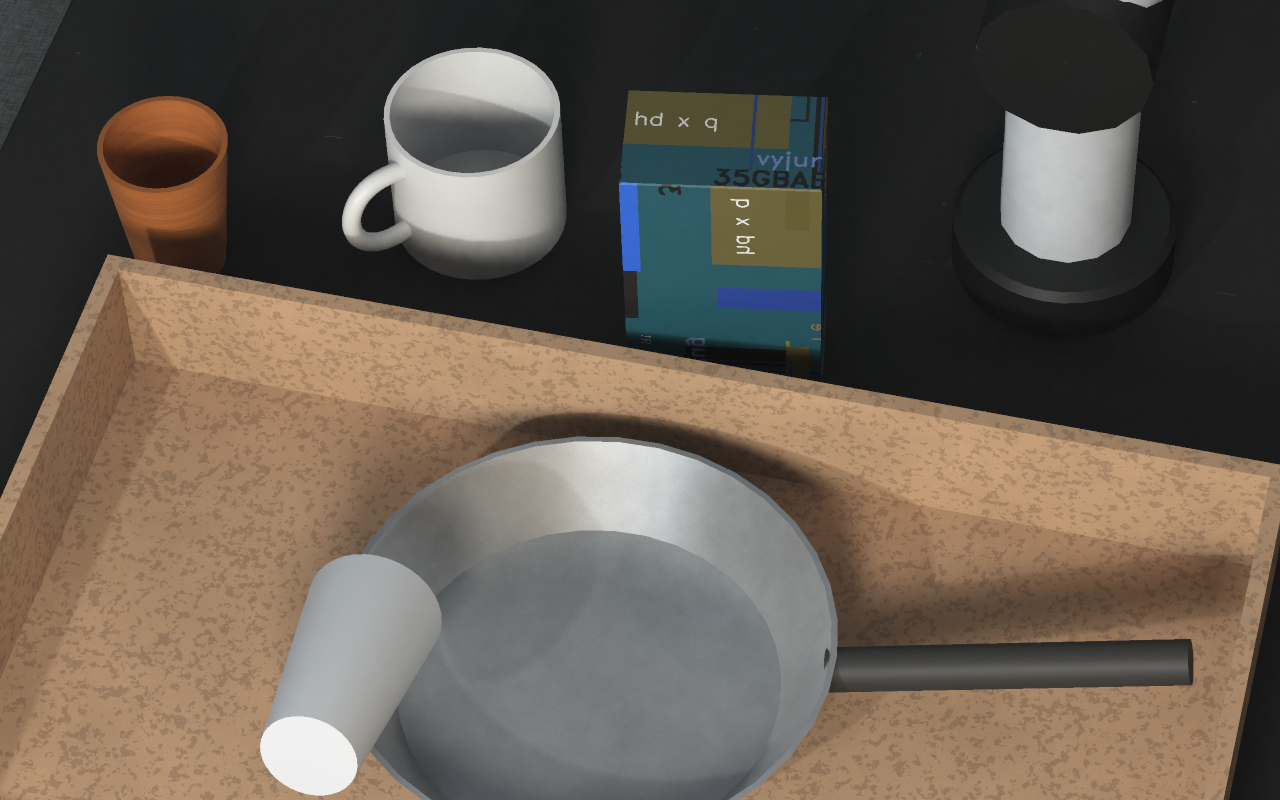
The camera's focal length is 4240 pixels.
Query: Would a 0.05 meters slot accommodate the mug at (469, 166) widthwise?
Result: no
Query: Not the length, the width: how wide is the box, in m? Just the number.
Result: 0.1
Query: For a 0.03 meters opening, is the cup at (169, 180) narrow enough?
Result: no
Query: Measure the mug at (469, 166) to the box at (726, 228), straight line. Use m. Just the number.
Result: 0.3
